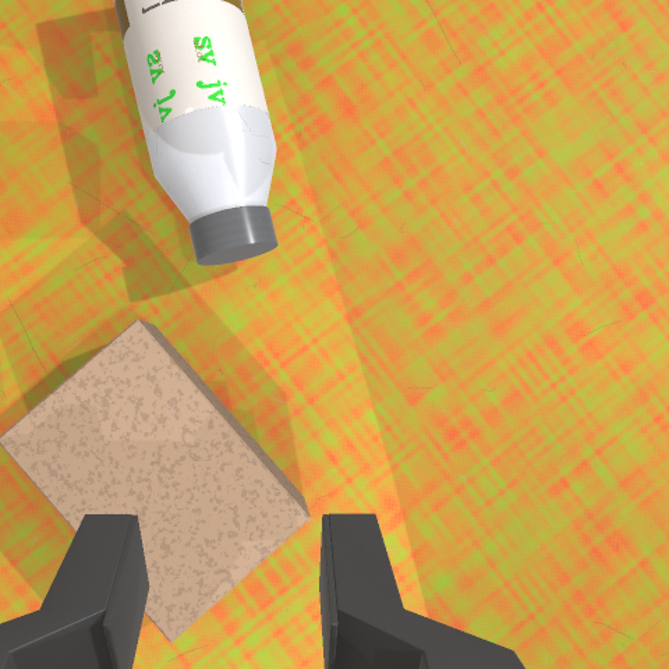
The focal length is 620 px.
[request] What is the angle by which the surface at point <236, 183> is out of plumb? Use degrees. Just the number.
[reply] 61
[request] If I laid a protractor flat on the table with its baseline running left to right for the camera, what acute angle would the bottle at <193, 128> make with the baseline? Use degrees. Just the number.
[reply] 76
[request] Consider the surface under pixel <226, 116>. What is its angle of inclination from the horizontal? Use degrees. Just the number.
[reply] 18
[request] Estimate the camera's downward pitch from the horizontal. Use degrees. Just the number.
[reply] 83
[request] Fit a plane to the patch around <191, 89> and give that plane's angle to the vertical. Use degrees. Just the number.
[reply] 84
